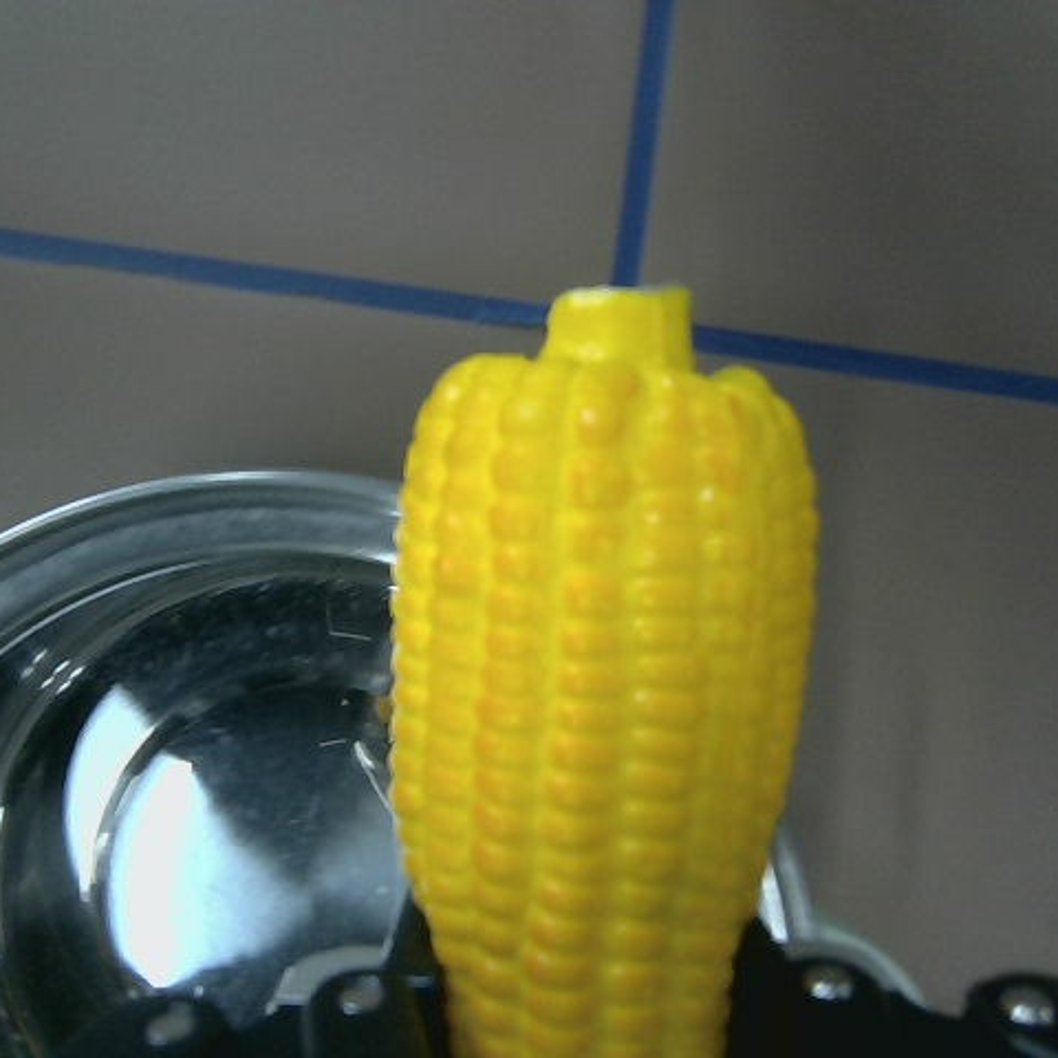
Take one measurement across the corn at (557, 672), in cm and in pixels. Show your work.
Actual span ≈ 5.1 cm
Edge pixels: (395, 669), (805, 679)
Apparent span = √((805 − 395)² + (679 − 669)²) = 410 px
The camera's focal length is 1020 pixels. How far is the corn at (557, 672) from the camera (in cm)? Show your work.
Distance = focal length × actual span / apparent span = 1020 × 5.1 / 410 = 12.7 cm
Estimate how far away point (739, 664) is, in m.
0.119
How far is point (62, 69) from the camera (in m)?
0.351
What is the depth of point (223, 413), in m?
0.356
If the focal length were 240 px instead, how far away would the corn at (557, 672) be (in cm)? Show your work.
Distance = focal length × actual span / apparent span = 240 × 5.1 / 410 = 3.0 cm
